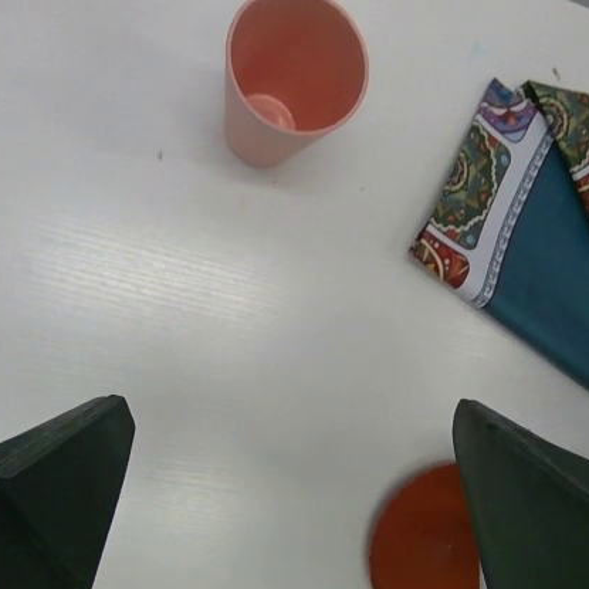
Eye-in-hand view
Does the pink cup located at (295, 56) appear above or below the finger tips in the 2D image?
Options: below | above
above

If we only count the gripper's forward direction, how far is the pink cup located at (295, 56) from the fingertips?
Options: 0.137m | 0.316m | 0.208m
0.316m

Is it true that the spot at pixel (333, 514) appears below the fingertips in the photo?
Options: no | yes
yes

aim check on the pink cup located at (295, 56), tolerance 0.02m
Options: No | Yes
No

